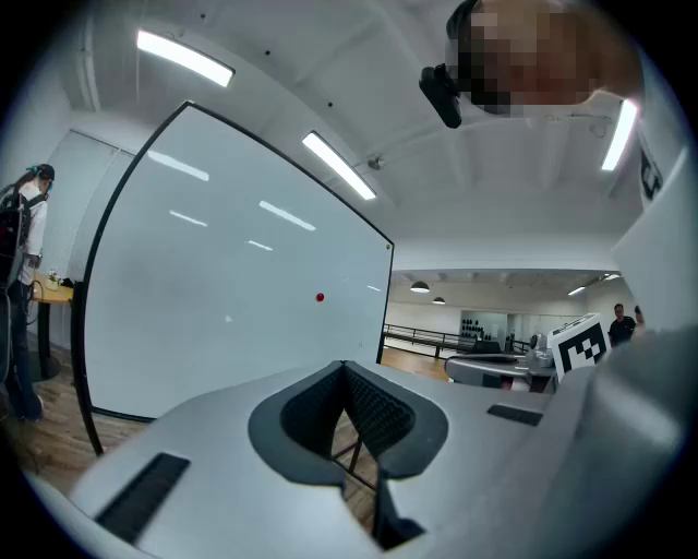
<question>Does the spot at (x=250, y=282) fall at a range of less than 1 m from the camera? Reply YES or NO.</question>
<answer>YES</answer>
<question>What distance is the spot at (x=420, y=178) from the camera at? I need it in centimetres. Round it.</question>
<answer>201 cm</answer>
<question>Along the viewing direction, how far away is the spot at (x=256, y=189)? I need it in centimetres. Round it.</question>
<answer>41 cm</answer>
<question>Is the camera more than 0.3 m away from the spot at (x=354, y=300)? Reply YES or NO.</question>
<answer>YES</answer>
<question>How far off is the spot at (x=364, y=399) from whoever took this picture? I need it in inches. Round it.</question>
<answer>3 in</answer>
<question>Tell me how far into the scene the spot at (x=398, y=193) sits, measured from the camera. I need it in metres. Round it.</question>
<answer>2.37 m</answer>
